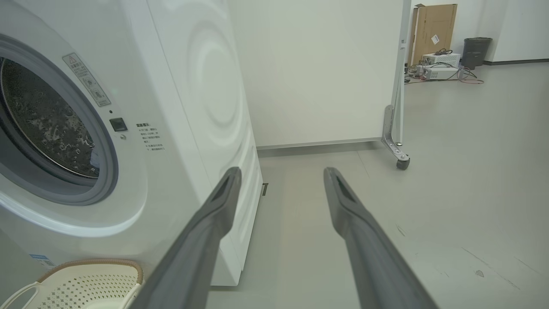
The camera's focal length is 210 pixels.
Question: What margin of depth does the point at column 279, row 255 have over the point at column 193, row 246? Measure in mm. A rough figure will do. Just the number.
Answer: 578

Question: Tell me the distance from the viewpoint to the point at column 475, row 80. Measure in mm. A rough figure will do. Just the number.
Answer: 2032

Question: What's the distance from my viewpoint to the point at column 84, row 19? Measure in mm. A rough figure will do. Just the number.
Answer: 249

